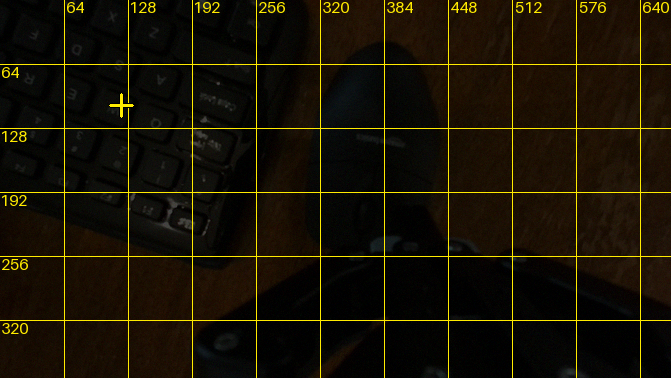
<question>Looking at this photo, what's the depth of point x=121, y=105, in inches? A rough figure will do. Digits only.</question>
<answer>7</answer>
